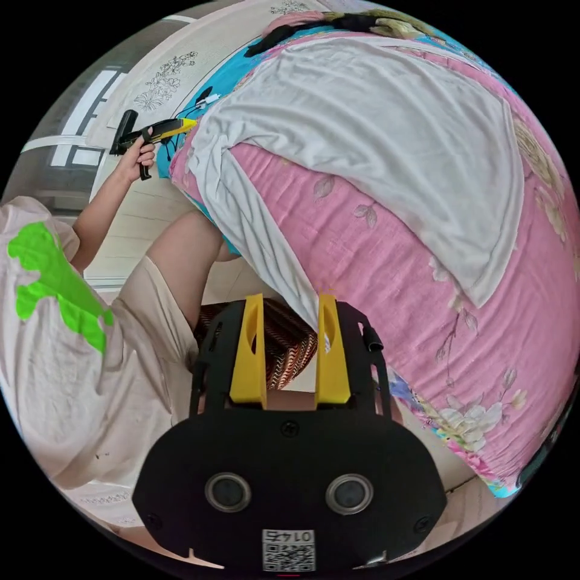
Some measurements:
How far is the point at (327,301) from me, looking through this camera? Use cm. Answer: 10.6 centimeters
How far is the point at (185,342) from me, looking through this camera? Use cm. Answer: 36.8 centimeters
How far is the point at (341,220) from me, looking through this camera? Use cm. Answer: 16.4 centimeters
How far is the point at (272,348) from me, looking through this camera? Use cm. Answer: 50.8 centimeters
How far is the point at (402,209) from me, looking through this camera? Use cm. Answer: 12.6 centimeters
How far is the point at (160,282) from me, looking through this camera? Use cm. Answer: 33.4 centimeters
